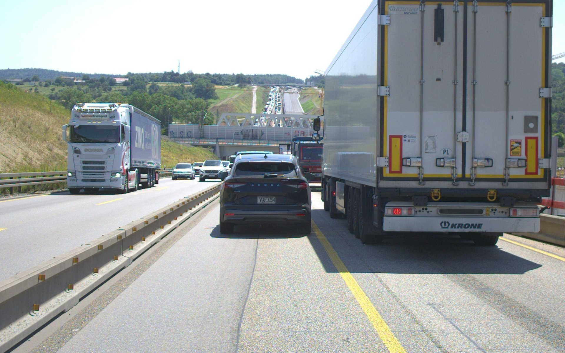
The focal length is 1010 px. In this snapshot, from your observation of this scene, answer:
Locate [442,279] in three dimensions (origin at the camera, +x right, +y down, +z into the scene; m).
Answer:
(2.05, 1.34, 12.78)

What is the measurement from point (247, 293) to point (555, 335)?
12.1 ft

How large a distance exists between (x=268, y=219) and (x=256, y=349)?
36.3 feet

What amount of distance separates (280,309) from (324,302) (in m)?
0.71

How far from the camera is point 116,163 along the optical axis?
146ft

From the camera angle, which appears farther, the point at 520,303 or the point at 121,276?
the point at 121,276

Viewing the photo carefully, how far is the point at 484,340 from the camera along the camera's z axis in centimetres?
860

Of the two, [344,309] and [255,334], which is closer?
[255,334]

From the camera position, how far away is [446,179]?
1453 cm

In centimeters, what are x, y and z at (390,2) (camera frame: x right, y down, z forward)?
(156, -241, 1439)

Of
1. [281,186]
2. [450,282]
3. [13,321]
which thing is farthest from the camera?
[281,186]

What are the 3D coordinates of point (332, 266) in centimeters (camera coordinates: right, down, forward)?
(73, 130, 1404)

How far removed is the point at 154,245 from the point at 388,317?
23.5 feet

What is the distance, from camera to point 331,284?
12082 millimetres

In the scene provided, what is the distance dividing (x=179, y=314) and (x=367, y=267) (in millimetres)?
5000

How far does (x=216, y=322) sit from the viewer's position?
30.6 feet

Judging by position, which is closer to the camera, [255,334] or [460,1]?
[255,334]

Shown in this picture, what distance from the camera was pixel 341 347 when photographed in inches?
315

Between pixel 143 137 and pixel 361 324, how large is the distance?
129 ft

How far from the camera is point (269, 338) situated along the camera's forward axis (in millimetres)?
8486

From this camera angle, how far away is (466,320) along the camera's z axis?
9629mm

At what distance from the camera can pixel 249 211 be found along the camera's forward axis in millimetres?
18819

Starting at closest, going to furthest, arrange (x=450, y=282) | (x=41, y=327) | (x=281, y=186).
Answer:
(x=41, y=327) → (x=450, y=282) → (x=281, y=186)
